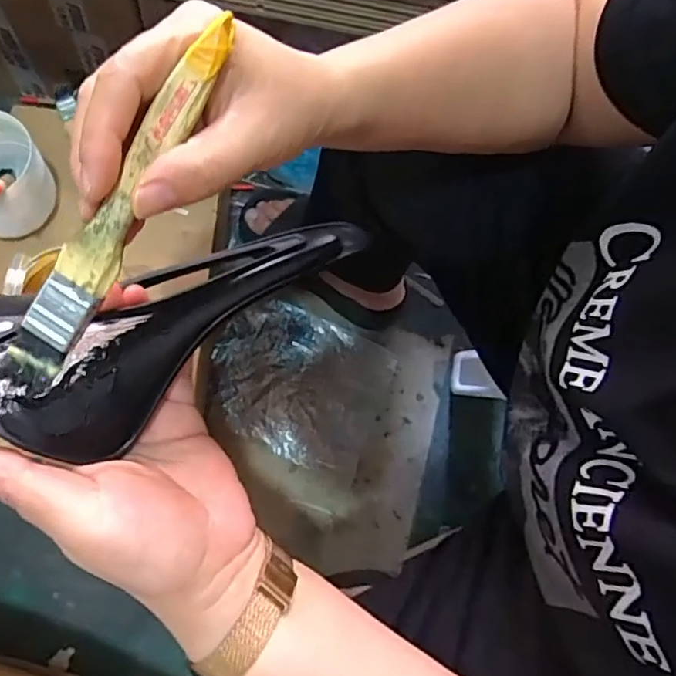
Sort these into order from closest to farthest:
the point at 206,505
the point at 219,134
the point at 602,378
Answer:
the point at 219,134
the point at 206,505
the point at 602,378

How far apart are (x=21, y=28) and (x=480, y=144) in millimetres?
653

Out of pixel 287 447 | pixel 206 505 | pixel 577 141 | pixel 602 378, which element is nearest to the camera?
pixel 206 505

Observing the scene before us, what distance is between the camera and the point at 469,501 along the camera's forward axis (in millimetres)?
812

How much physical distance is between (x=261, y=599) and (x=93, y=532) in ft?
0.255

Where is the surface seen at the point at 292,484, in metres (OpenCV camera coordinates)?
(-0.069, 0.181, 0.772)

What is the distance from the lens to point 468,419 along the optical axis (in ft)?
2.698

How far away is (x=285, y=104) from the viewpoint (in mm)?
219

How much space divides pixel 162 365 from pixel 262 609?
12.0 centimetres

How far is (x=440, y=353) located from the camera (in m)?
0.846

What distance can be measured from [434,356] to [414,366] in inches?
1.24

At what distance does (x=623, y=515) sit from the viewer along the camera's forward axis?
0.289 meters

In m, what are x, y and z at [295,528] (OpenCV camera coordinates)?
(-0.065, 0.232, 0.764)

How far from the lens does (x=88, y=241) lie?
0.676ft

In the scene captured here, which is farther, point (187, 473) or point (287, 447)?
point (287, 447)

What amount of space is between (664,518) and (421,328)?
56.6 cm

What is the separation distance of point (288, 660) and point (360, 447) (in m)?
0.549

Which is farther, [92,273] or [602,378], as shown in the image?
[602,378]

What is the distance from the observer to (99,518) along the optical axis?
0.726 feet

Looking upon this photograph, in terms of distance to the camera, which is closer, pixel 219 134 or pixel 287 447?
pixel 219 134

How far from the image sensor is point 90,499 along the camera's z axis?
22.3cm

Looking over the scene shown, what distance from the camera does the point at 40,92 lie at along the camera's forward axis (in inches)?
30.91

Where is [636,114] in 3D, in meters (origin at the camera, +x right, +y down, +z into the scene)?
(0.146, -0.116, 0.314)
